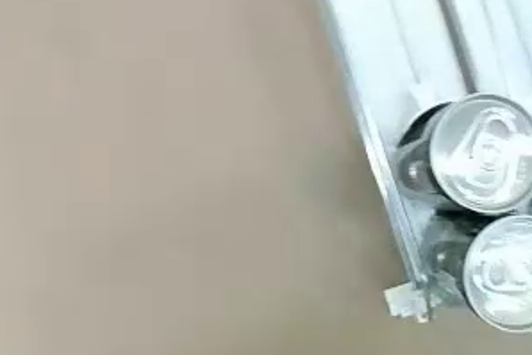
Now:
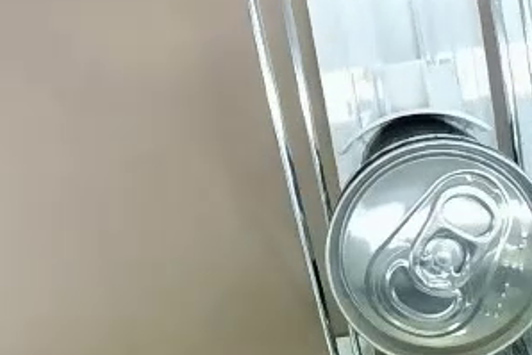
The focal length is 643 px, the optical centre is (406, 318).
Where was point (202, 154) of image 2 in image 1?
[280, 171]
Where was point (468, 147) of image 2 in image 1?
[490, 98]
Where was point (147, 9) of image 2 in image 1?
[228, 75]
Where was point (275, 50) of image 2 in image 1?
[323, 95]
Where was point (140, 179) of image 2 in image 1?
[234, 195]
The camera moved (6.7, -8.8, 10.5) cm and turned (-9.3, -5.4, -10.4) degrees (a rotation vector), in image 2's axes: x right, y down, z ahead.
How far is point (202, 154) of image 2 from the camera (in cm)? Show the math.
Match in image 1: (280, 171)
Lens distortion: too large to triangulate
Depth by eye ~ 25.7 cm
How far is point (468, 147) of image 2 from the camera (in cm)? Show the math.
Match in image 1: (490, 98)
Lens distortion: too large to triangulate
Depth by eye ~ 13.8 cm
